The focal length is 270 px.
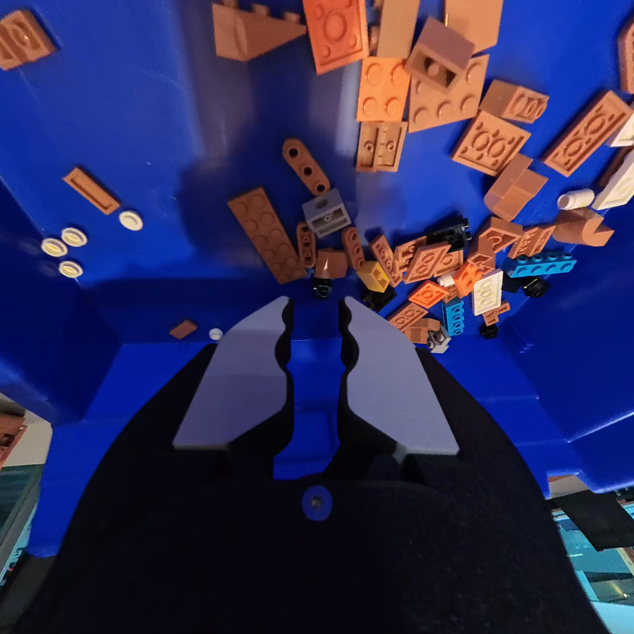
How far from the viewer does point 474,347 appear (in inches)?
7.63

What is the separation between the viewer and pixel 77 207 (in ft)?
0.351

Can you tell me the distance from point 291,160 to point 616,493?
541.4cm

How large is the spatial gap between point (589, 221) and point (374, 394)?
0.131m

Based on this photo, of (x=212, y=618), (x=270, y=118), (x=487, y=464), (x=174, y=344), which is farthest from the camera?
(x=174, y=344)

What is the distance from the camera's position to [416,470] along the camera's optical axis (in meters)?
0.061

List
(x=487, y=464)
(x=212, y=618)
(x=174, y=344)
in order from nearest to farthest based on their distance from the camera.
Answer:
(x=212, y=618)
(x=487, y=464)
(x=174, y=344)

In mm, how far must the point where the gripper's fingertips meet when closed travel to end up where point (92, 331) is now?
122

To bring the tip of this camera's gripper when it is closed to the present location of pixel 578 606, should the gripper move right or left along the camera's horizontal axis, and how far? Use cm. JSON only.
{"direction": "right", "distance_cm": 4.2}

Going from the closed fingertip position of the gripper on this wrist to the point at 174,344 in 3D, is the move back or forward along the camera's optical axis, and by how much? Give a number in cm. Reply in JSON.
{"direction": "forward", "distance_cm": 2.9}

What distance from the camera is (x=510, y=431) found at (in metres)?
0.157

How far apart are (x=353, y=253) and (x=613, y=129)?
10.7 cm

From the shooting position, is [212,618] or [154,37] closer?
[212,618]

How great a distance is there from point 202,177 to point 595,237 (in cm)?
17.8

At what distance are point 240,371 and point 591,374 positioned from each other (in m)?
0.185

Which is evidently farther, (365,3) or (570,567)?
(365,3)

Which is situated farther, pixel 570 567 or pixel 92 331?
pixel 92 331

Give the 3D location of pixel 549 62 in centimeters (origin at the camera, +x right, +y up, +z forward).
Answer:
(7.7, 8.5, 8.8)

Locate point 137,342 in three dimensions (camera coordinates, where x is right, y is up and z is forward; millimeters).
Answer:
(-114, -16, 169)

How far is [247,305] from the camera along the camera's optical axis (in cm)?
15.6

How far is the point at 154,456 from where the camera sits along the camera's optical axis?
6.0cm

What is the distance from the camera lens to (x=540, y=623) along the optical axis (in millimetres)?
38

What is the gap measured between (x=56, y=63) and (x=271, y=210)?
73mm

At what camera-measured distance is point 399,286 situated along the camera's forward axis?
0.521 ft

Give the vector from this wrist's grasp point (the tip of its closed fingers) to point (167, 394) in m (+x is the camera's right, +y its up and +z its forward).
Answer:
(-0.042, -0.030, -0.070)

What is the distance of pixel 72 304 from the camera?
0.131 meters

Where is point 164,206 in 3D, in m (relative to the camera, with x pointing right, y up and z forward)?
(-0.063, 0.046, 0.111)
